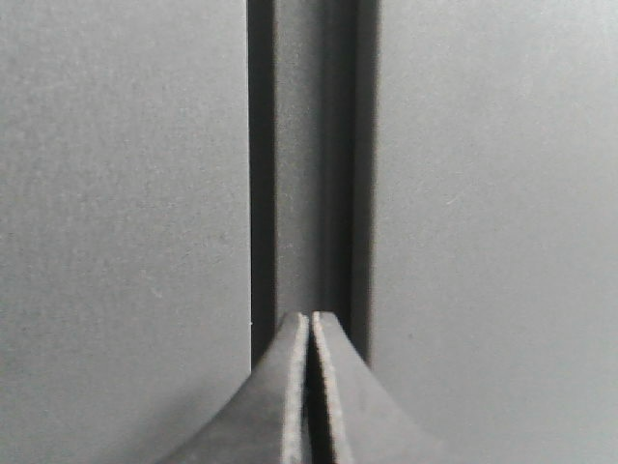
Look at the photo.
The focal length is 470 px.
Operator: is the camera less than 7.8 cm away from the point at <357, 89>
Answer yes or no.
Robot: no
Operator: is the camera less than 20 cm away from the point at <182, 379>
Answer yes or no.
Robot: yes
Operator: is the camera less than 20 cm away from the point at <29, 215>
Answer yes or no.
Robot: yes
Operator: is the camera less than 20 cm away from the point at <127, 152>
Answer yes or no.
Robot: yes
